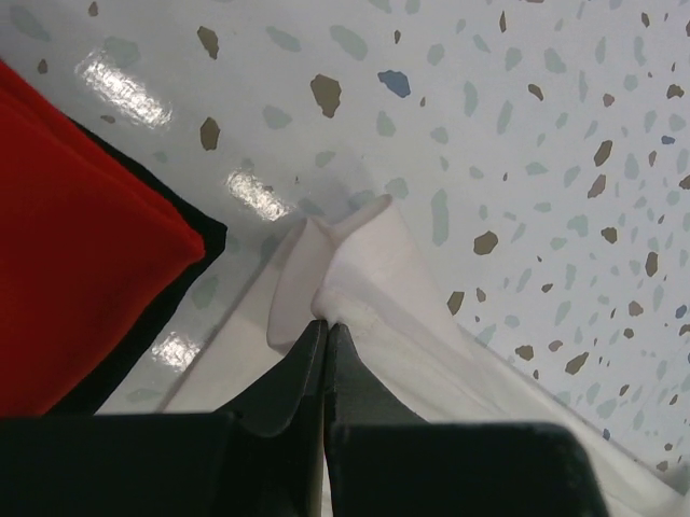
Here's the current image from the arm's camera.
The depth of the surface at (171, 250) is 10.3 cm.
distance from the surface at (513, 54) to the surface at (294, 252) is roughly 16.9 cm
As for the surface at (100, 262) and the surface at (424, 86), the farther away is the surface at (424, 86).
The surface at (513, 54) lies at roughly 23.8 cm from the camera.
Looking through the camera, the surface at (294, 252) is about 20.5 cm away.
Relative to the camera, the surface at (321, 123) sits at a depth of 20.2 cm.
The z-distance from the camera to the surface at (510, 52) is 23.7 cm.
